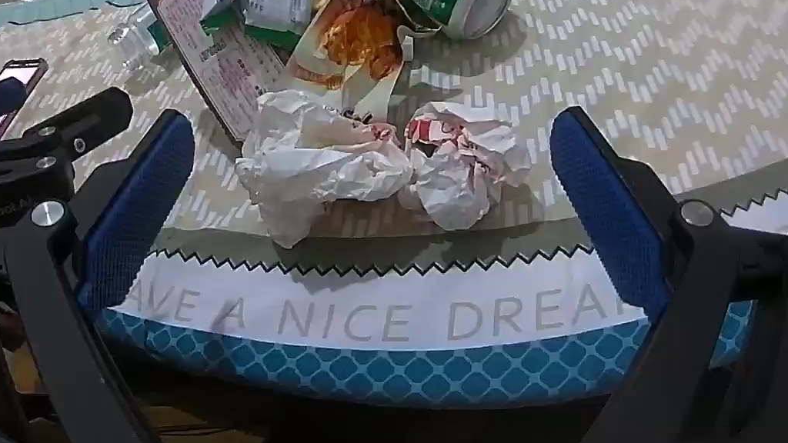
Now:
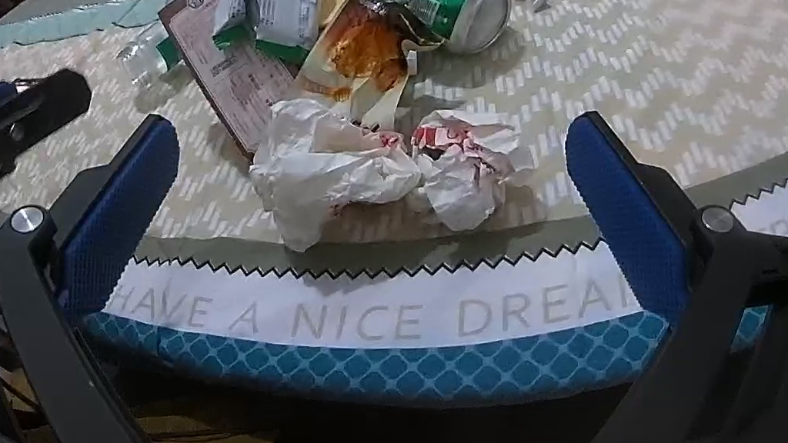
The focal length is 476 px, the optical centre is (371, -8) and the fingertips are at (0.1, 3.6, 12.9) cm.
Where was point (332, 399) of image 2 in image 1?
[319, 397]
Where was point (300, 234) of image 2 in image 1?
[287, 229]
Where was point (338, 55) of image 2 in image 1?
[330, 42]
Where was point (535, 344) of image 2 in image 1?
[526, 351]
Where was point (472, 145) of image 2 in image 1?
[467, 143]
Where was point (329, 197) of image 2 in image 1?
[316, 194]
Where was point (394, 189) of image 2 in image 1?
[384, 187]
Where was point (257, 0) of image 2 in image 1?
out of view
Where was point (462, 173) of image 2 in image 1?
[455, 172]
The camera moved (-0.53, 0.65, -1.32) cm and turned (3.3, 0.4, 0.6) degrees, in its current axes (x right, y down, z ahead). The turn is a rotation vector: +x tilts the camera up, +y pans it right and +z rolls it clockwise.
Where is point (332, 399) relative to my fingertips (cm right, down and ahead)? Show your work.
Match in image 1: (319, 397)
Lens distortion: too large to triangulate
Depth ≈ 15.2 cm
Right of the camera ≈ -1.7 cm
Down from the camera ≈ 18.0 cm
From the fingertips = (right, down, depth) - fingertips = (-1.7, 18.0, 15.2) - (0.1, 3.6, 12.9) = (-1.8, 14.4, 2.3) cm
If I closed now, would that point be between the fingertips? no
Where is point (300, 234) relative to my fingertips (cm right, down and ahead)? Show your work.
Match in image 1: (287, 229)
Lens distortion: large, but it mostly cancels out here
Without the rotation = (287, 229) rotated by (-3.3, -0.4, -0.6) degrees = (284, 266)
Disparity in y = 266 - 234 = 32 px
Pixels from centre = 266 - (-8) = 274 px
Depth = (focal length × move down - pixels from centre × move ahead) / disparity = (476 × 0.65 - 274 × (-1.32)) / 32 = (309.4 - (-361.68)) / 32 = 671.08 / 32 = 21.0 cm
Right of the camera ≈ -3.5 cm
Down from the camera ≈ 11.9 cm
From the fingertips = (right, down, depth) - fingertips = (-3.5, 11.9, 21.0) - (0.1, 3.6, 12.9) = (-3.6, 8.3, 8.1) cm
If I closed now, would that point be between the fingertips? no
